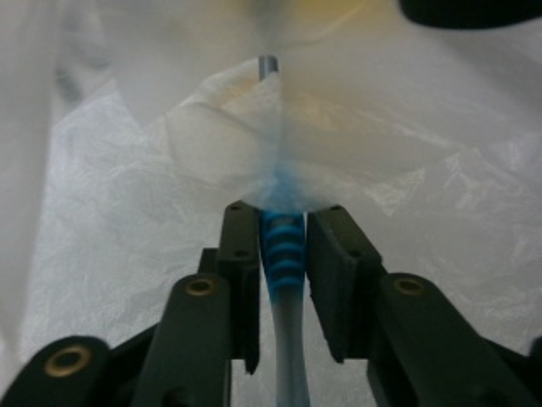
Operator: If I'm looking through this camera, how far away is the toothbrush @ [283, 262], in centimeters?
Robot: approx. 9.3 cm
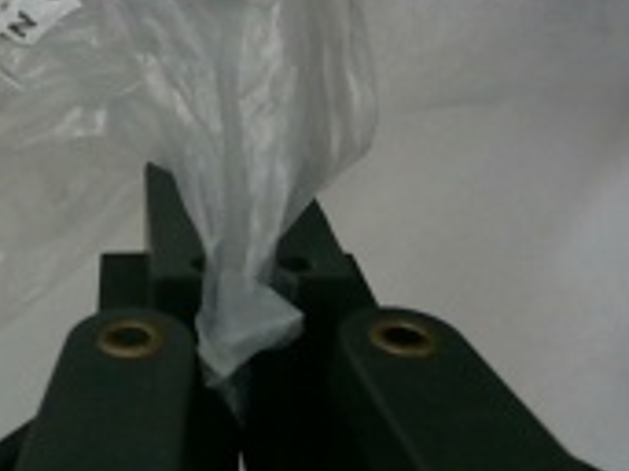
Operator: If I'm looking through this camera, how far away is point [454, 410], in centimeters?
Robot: approx. 6.7 cm
